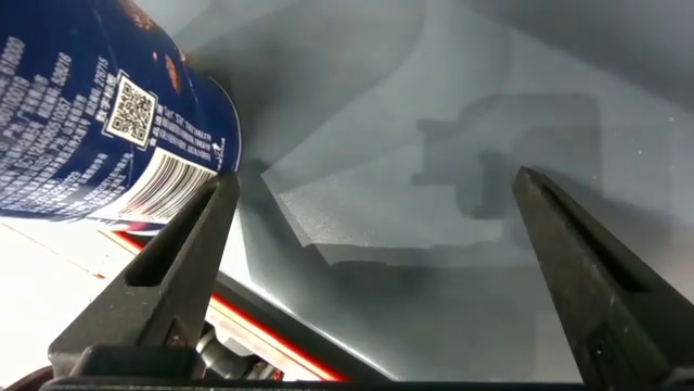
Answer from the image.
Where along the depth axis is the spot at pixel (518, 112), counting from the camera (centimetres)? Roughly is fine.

13 cm

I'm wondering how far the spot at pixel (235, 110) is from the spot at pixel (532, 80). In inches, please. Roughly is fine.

4 in

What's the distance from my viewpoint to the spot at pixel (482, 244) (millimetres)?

130 mm

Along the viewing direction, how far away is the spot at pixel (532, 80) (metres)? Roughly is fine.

0.13 m

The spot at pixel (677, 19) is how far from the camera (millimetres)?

121 mm

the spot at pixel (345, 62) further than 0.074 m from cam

yes

